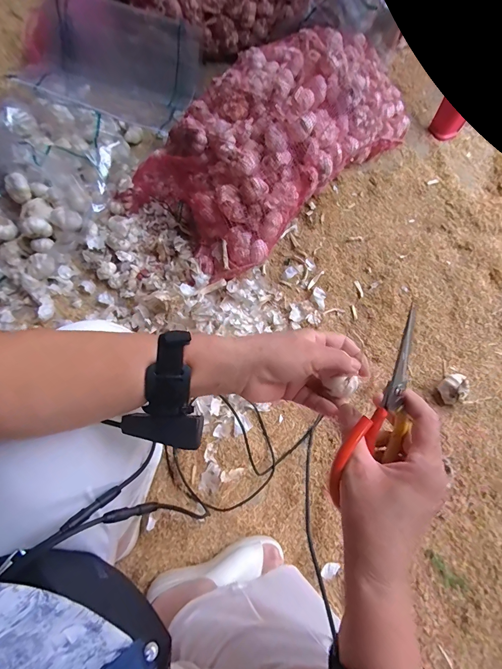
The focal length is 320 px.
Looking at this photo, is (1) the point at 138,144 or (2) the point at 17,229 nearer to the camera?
(2) the point at 17,229

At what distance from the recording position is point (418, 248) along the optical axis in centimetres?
80.9

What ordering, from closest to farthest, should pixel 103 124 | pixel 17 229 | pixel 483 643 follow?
pixel 483 643
pixel 17 229
pixel 103 124

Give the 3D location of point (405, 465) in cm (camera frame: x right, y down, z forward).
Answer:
(11.9, 10.0, 24.6)

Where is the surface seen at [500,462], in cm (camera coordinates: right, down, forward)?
(52.0, 26.7, 66.8)

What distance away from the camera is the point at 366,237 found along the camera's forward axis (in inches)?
32.62

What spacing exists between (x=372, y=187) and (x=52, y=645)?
1.00 m

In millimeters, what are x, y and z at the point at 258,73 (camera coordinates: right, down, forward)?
(17, -598, 734)

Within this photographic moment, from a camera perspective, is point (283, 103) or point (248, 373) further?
point (283, 103)

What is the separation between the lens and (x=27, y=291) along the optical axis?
742 mm

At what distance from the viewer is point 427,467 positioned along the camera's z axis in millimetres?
235

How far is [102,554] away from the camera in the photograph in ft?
1.17

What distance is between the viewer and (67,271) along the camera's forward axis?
30.57 inches

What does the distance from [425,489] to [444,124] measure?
1.10 metres

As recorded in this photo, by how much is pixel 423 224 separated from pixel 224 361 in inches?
31.80

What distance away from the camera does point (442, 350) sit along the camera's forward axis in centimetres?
74.7

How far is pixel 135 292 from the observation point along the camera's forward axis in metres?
0.75

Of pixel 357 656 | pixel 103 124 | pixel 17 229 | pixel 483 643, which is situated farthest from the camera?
pixel 103 124

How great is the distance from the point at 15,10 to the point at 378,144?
1.21 m

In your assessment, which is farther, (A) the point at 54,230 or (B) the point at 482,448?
(A) the point at 54,230

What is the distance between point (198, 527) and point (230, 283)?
1.729 ft

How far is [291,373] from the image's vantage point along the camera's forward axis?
0.926 feet

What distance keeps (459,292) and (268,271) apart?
465 mm
